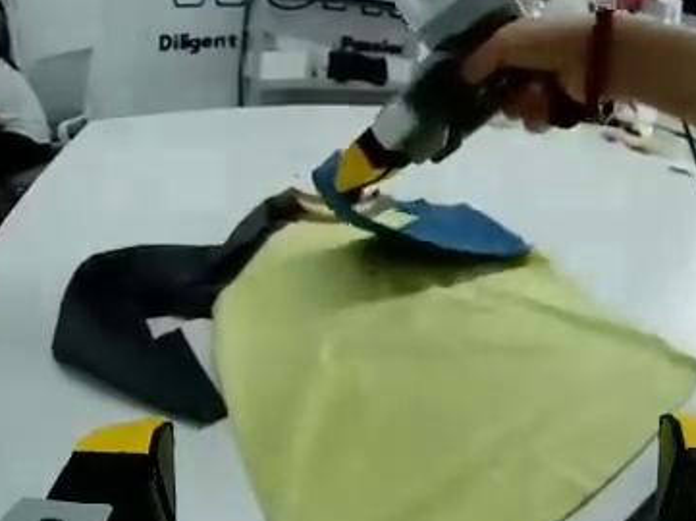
From where the camera sits, does the dark sleeve at [132, 319] lie nearer than the blue panel at [459, 228]?

Yes

depth of point [442, 406]

About 25.1 cm

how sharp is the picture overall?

it's a bit soft and blurry, especially in the background.

distance camera point [348, 415]

About 24.3 cm

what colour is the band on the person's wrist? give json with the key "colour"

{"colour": "red"}

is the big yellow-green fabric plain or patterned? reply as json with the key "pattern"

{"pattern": "plain"}

Guess how far the white table at [141, 193] is from the lens.

About 52.5 cm

